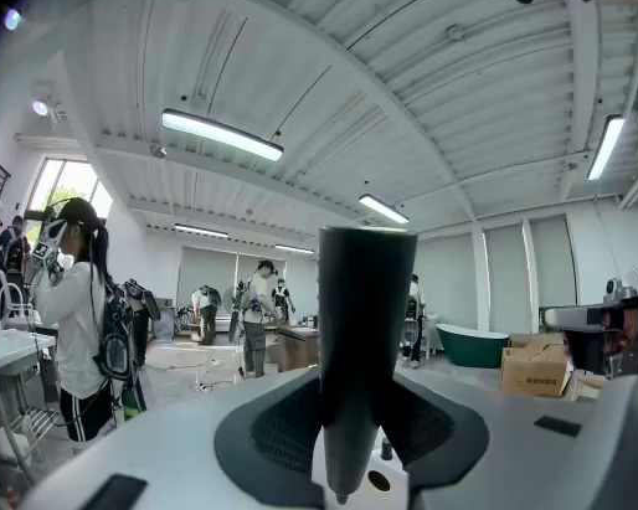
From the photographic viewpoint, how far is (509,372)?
47.44 inches

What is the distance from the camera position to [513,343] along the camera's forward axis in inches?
64.44

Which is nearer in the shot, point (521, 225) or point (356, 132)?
point (356, 132)

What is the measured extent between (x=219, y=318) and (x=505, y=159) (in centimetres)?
746.5

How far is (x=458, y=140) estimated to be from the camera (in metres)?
1.671

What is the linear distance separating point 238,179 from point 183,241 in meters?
3.664

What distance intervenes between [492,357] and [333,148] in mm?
3855

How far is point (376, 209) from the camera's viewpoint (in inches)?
113.42

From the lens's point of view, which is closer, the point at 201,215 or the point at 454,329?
the point at 454,329

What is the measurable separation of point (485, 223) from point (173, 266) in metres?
7.689

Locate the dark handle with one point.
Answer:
(365, 326)

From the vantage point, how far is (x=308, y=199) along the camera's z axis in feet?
10.415

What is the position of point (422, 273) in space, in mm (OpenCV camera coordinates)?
(2410, 407, 3964)

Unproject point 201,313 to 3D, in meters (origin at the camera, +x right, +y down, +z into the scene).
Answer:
(-2.979, 1.384, 4.313)

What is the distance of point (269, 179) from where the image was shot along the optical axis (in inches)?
110.97

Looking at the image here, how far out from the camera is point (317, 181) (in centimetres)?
292.2

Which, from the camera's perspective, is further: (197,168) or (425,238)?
(425,238)

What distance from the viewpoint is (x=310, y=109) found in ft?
5.521
